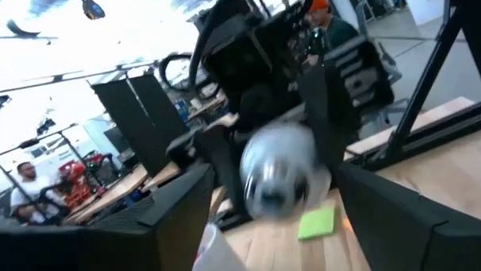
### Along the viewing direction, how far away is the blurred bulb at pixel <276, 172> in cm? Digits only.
11.4

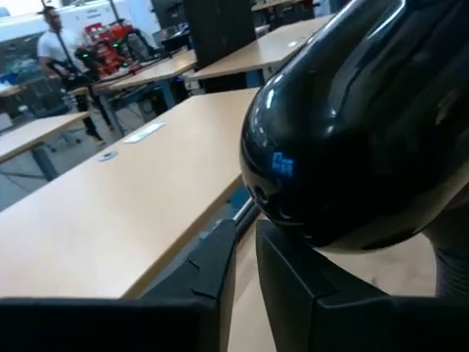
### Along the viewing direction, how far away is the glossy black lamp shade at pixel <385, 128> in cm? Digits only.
7.7

